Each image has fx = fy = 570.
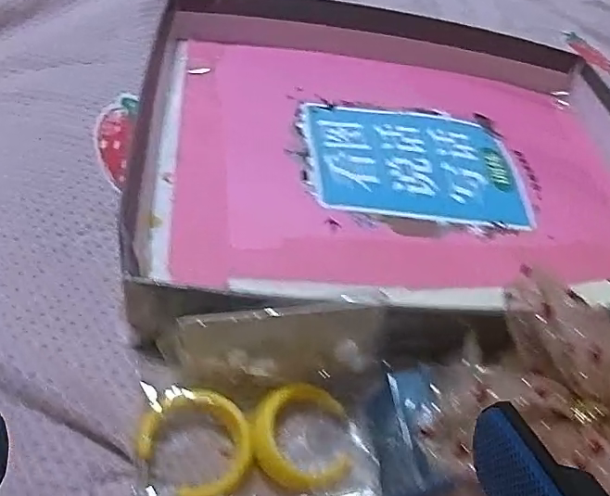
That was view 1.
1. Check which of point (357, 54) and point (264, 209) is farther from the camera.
Point (357, 54).
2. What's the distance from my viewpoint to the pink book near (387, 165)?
Around 29.6cm.
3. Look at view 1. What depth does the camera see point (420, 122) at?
Around 33.0cm.
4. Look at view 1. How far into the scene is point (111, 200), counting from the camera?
Around 25.4cm.
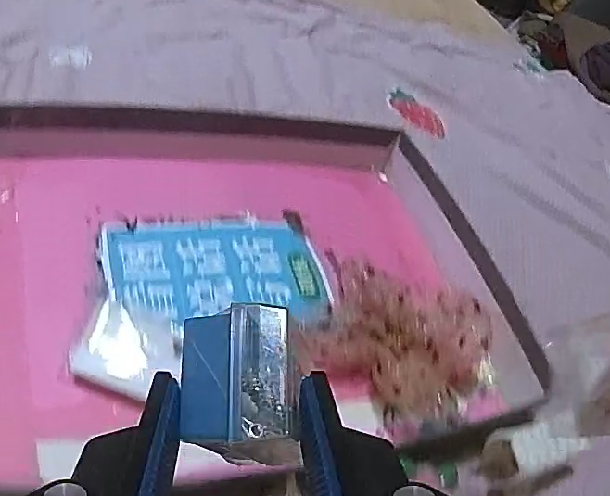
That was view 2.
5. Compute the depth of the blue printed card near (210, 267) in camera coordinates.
Around 30.8cm.
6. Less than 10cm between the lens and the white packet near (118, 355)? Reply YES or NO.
NO.
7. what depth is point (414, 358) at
Around 28.5cm.
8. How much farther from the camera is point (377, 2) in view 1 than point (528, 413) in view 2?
14.8cm.
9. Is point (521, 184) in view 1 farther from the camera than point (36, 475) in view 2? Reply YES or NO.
YES.
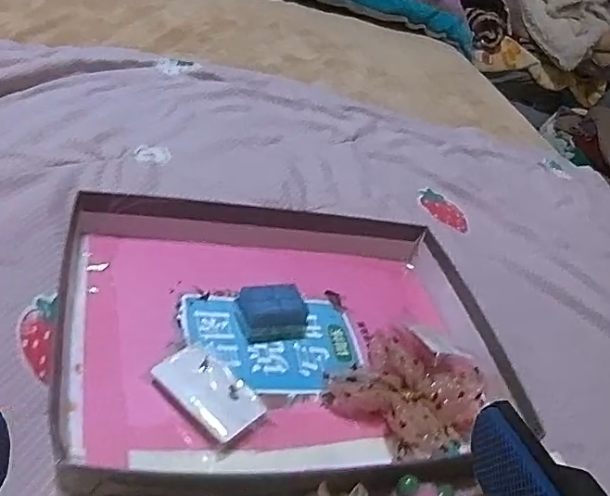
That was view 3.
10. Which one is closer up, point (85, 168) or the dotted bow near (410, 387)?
The dotted bow near (410, 387).
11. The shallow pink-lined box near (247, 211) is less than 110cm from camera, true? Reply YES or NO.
YES.
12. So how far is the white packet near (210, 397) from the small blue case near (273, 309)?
Around 7.8cm.
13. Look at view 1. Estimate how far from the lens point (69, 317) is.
Around 20.4cm.
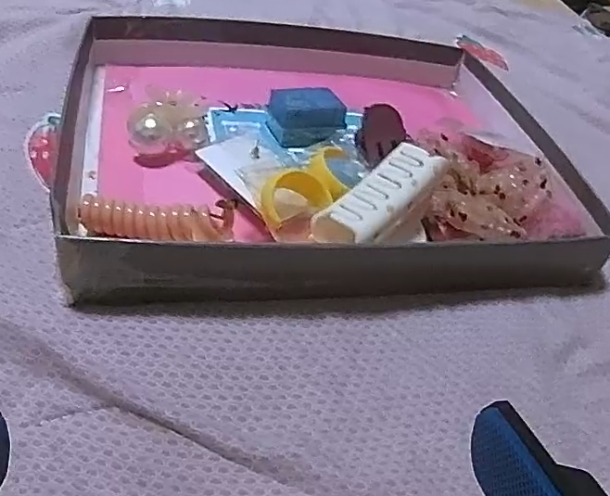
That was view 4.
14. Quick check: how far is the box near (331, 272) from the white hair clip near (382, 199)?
Around 4.3cm.
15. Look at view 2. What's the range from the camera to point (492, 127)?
Around 56.1cm.
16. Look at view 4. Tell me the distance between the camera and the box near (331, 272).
Around 24.8cm.
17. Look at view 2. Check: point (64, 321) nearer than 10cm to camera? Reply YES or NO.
NO.
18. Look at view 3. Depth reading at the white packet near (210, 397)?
Around 32.4cm.
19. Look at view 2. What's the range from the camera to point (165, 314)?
Around 27.6cm.
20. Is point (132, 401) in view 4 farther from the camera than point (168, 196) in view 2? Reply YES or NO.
NO.
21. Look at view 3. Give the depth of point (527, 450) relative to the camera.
Around 9.4cm.
